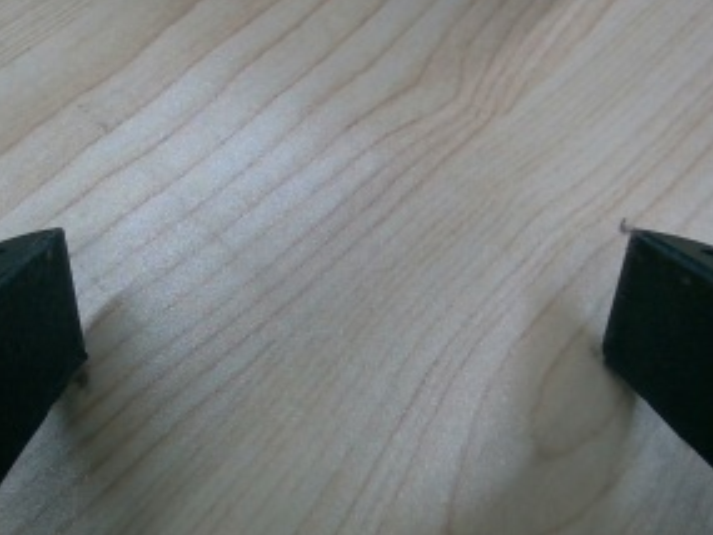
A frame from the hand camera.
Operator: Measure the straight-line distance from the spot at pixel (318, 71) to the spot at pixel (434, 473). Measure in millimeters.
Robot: 85 mm or so.
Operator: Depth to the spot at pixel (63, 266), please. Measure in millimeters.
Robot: Roughly 76 mm.
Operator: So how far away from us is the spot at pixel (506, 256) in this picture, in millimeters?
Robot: Maybe 108 mm.
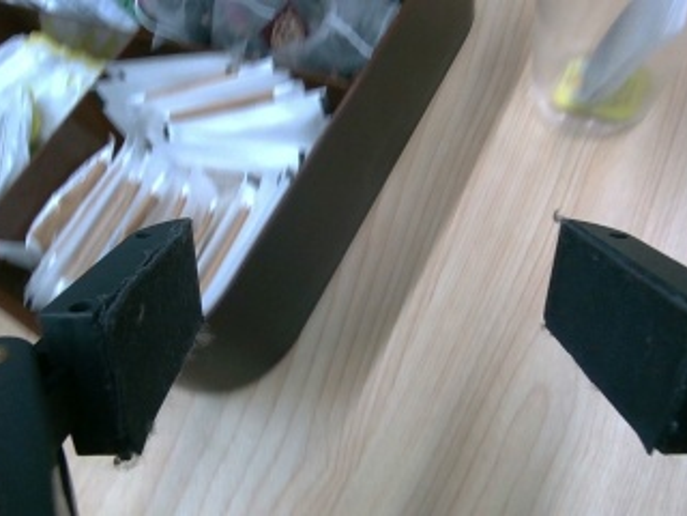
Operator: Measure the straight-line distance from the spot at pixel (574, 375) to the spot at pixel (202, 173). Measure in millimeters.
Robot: 156 mm or so.
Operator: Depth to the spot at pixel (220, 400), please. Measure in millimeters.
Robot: Roughly 190 mm.
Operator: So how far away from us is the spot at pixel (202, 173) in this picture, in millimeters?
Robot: Maybe 181 mm.
